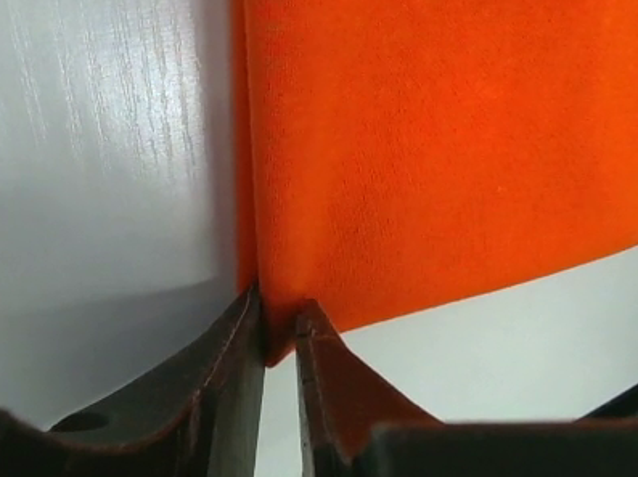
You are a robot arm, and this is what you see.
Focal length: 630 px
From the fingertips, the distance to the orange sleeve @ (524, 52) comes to 90 mm.
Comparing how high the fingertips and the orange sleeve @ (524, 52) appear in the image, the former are lower.
